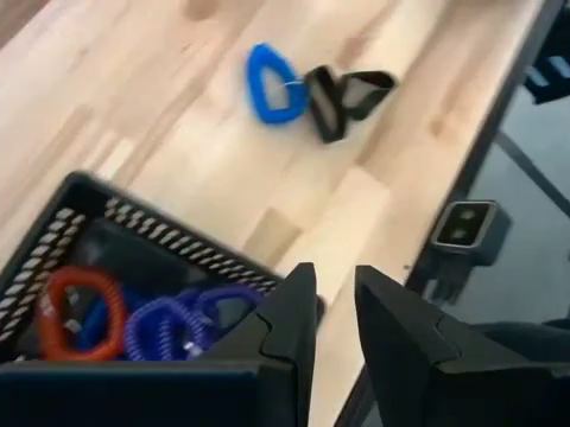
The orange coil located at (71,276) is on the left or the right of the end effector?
left
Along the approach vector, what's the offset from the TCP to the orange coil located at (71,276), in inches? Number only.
3.6
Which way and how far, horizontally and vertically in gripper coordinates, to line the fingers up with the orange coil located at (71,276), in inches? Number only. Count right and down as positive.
-5.4, 1.9
